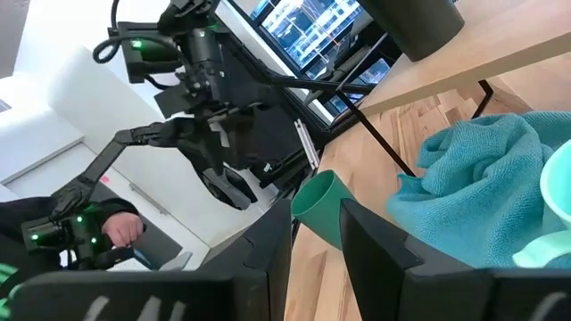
- Using the camera on my hand, how far up or down is the mug at column 550, row 246 from where I point? Roughly is fine. Answer in a sentence.
- To bring the jaws onto the mug at column 550, row 246 vertically in the wrist view, the gripper should travel 4 cm down.
- Is the mug at column 550, row 246 still farther away than 9 cm along the line the tool tip is pointing?
- no
- How far must the arm move sideways so the gripper is aligned with the mug at column 550, row 246? Roughly is fine. Answer in a sentence.
- With respect to the gripper tips, the lateral displacement of the mug at column 550, row 246 is 13 cm right.
